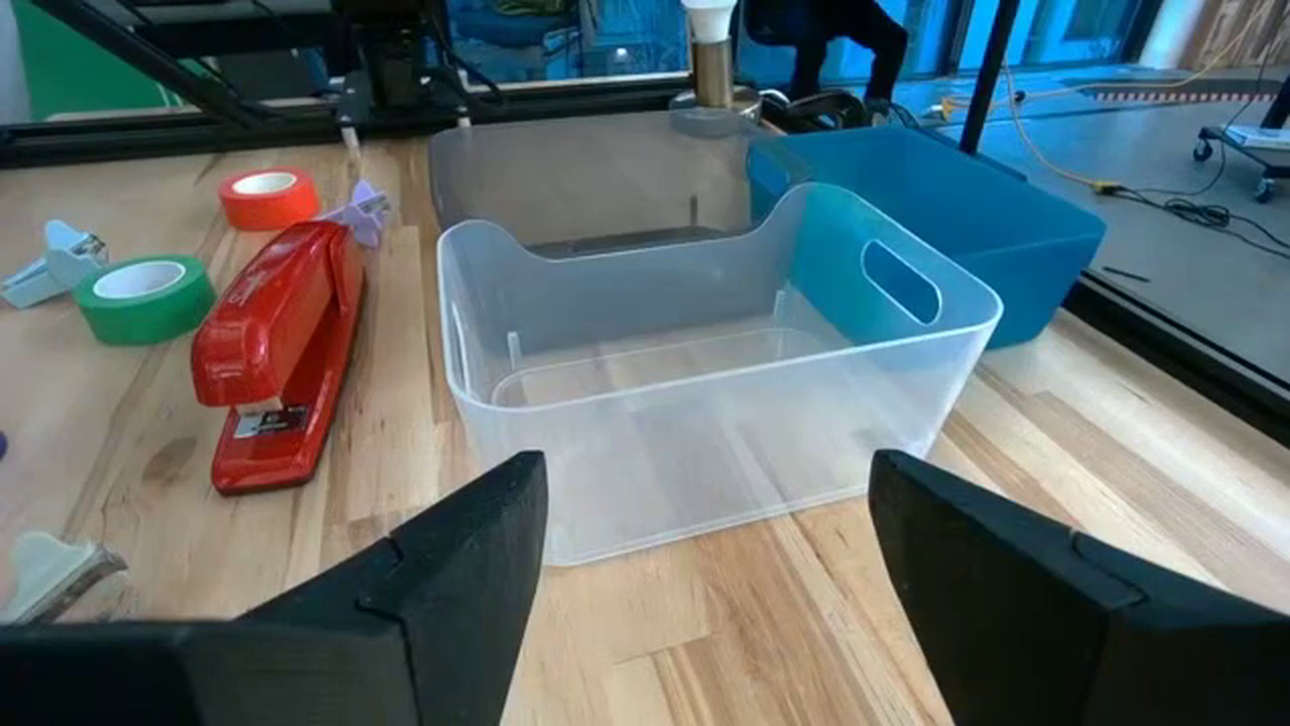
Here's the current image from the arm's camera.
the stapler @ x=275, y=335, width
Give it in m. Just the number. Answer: 0.070
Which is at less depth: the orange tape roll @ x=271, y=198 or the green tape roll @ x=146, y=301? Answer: green tape roll
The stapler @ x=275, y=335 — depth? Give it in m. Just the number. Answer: 0.270
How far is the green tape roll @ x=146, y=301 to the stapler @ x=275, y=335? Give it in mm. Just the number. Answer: 136
